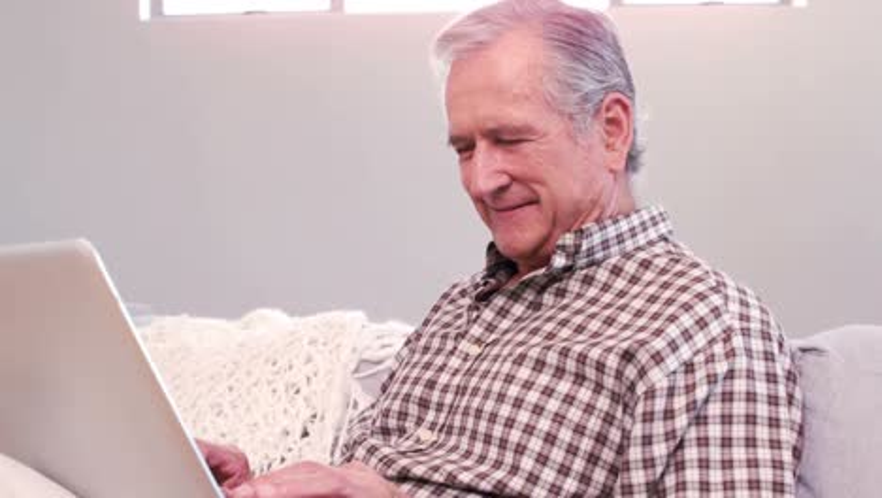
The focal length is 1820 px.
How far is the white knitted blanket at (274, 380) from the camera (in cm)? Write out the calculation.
Endpoints: (144, 345), (413, 328)
Actual size ≈ 29.5 cm
Size in pixels = √((413 - 144)² + (345 - 328)²) = 270 px
Distance from the camera = focal length × actual size / size in pixels = 1820 × 29.5 / 270 = 198.9 cm
